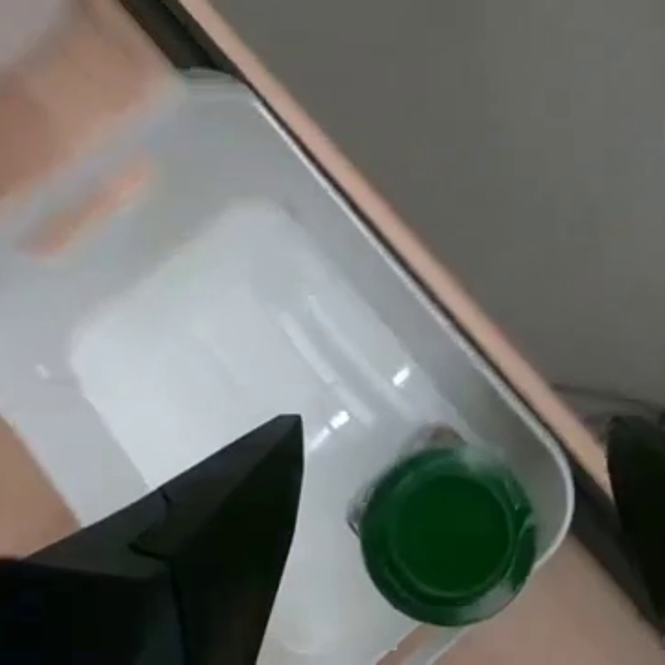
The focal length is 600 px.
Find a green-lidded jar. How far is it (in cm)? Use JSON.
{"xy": [447, 527], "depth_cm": 14.9}
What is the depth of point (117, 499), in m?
0.232
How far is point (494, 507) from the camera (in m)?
0.150
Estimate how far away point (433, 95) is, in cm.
118.5
